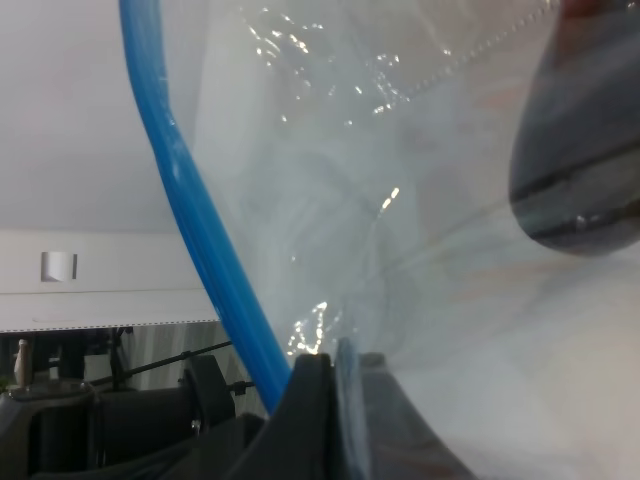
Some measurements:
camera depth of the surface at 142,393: 0.620m
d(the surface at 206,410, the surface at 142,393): 0.073m
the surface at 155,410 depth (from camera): 0.594m
